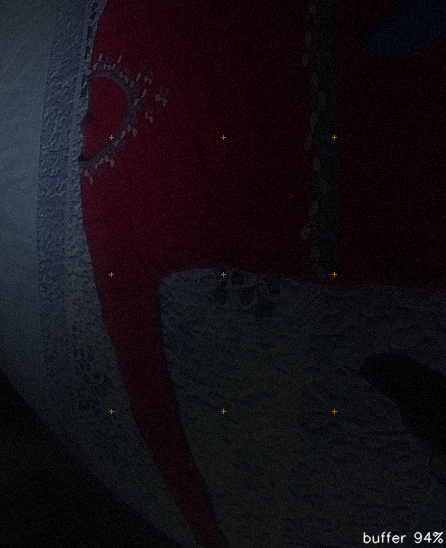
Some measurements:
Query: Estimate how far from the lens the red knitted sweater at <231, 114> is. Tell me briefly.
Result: 33.2 cm or so.
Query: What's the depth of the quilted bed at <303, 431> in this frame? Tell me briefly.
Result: Close to 32.5 cm.
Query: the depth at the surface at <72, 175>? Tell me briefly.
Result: I'd estimate 57.7 cm.
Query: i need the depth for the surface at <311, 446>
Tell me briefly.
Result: I'd estimate 32.1 cm.
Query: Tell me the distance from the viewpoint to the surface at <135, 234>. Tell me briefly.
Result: The camera is 46.7 cm from the surface at <135, 234>.
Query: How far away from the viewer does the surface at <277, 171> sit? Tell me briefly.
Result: The surface at <277, 171> sits about 30.9 cm away.
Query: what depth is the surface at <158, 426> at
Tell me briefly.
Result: About 48.9 cm.
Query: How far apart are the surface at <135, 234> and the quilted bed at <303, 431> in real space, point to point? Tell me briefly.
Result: Approximately 30.8 cm.
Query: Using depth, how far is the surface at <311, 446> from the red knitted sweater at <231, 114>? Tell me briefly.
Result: The distance is about 33.0 cm.
